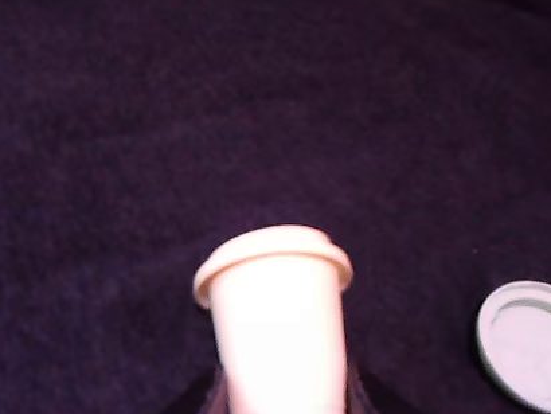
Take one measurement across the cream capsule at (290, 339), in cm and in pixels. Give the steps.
Physical size ≈ 2.6 cm
Edge pixels: (215, 339), (344, 339)
Size in pixels = 344 − 215 = 129 px
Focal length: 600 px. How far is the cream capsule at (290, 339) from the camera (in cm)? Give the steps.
Depth = focal length × physical size / size in pixels = 600 × 2.6 / 129 = 12.1 cm
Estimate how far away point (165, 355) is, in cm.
14.3
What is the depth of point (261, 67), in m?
0.216
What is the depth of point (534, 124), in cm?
22.2
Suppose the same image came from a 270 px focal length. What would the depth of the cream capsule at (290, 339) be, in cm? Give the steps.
Depth = focal length × physical size / size in pixels = 270 × 2.6 / 129 = 5.4 cm
